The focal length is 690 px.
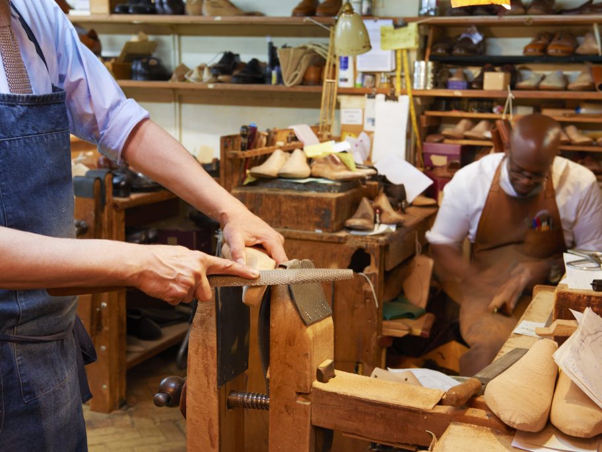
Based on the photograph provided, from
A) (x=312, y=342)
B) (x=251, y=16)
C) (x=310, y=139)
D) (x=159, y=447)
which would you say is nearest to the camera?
(x=312, y=342)

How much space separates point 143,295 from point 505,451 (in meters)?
3.61

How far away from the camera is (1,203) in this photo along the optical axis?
1.39 metres

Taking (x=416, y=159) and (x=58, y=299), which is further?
(x=416, y=159)

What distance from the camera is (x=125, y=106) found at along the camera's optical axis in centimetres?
169

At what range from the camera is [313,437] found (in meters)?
1.43

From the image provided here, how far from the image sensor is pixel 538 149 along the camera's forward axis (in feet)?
11.0

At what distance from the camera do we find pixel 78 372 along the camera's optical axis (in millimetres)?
1804

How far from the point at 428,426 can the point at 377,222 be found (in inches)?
86.9

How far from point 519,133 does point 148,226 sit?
2.68 meters

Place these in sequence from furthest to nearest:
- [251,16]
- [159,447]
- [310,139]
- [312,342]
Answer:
1. [251,16]
2. [310,139]
3. [159,447]
4. [312,342]

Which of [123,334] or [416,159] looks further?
[416,159]

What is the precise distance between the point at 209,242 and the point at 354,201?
165 cm

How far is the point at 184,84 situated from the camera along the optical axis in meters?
5.57

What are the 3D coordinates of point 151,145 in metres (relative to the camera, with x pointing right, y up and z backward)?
(-0.37, 0.20, -1.71)

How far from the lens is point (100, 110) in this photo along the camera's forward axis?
168 cm

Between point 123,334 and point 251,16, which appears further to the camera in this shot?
point 251,16

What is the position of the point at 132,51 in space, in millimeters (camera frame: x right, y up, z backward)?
(-1439, 1484, -5921)

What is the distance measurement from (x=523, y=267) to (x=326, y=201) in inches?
45.0

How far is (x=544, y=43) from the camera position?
4.69 meters

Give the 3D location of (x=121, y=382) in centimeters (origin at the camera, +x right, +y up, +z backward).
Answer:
(-102, -88, -393)

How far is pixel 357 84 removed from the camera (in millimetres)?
4927

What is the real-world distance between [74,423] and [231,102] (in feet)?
15.4
